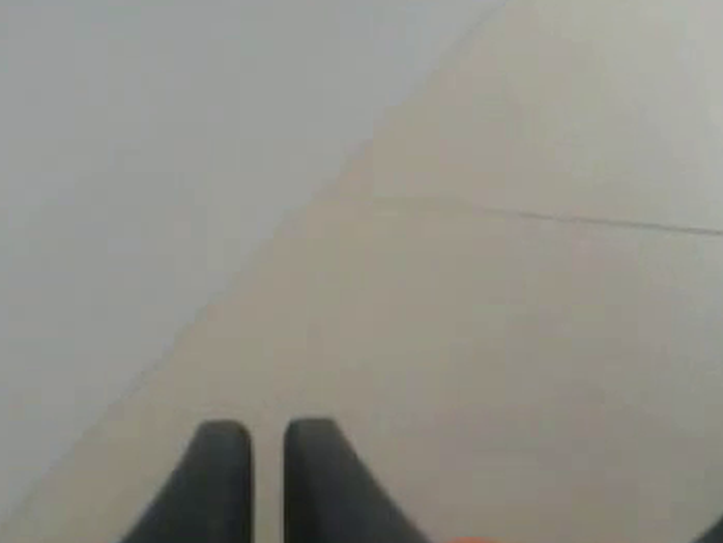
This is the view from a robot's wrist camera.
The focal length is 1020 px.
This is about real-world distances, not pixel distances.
[request] how far apart the spot at column 191, row 139 and the spot at column 612, row 104
[reply] Looks like 372 millimeters.
[request] how far apart the spot at column 336, row 496 and the spot at column 514, row 349
[reply] Looks like 550 millimeters.
[request] how far apart the spot at column 160, row 401 and the spot at column 92, row 100
[reply] Looks like 200 millimeters.
[request] Which lies at a shorter distance from the camera: the spot at column 612, row 104 or the spot at column 514, row 349?
[reply] The spot at column 514, row 349.
